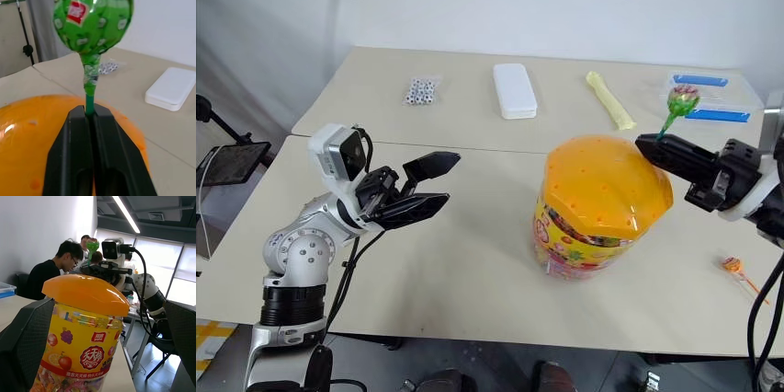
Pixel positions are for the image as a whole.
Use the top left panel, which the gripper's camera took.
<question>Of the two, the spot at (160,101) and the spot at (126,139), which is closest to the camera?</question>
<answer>spot at (126,139)</answer>
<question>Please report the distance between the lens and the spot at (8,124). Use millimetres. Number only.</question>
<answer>122</answer>
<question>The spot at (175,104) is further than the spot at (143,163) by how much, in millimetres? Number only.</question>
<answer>347</answer>
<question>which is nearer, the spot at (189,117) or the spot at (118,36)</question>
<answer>spot at (118,36)</answer>
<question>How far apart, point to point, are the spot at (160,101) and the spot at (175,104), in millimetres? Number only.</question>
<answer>30</answer>
